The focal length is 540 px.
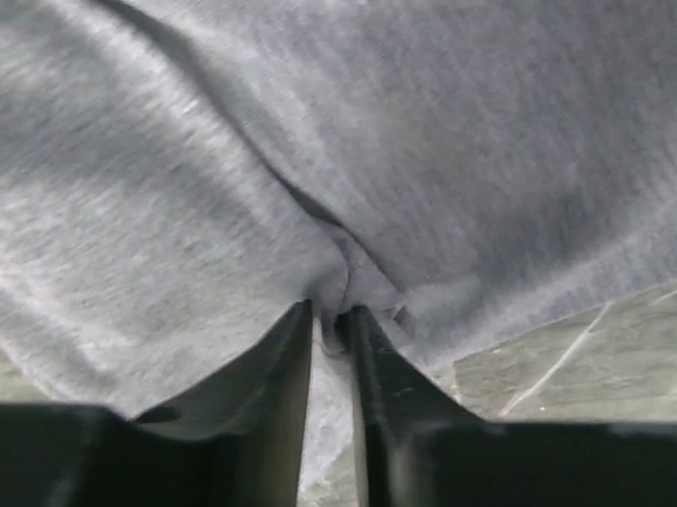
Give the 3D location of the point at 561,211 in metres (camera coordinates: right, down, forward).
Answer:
(0.056, -0.011, 0.135)

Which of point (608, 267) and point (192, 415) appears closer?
point (192, 415)

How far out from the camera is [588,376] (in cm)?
19.1

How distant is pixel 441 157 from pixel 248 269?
0.056 m

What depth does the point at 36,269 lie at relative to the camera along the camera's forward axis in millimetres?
138

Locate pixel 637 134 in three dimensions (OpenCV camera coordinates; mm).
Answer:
(66, -26, 117)

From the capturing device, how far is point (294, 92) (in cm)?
11.5

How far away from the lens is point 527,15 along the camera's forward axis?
0.343 feet

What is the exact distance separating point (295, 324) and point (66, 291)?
6.5 centimetres

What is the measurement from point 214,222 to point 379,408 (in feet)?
0.235

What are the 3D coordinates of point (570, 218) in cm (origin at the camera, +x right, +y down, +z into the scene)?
(5.9, -0.9, 13.5)

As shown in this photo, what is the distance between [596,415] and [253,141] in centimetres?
17.4

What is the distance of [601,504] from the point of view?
30 millimetres

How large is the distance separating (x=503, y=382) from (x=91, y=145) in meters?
0.155

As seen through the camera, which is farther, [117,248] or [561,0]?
[117,248]

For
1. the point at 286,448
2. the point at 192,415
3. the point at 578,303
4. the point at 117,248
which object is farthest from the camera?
the point at 578,303

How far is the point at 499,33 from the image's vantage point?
0.107 m

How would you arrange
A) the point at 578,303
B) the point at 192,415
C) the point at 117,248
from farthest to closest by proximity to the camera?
1. the point at 578,303
2. the point at 117,248
3. the point at 192,415

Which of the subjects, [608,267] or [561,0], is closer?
[561,0]

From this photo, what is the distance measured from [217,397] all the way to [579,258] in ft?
0.336

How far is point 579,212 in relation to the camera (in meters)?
0.133

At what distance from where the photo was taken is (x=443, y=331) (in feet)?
0.545

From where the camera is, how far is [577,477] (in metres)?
0.031
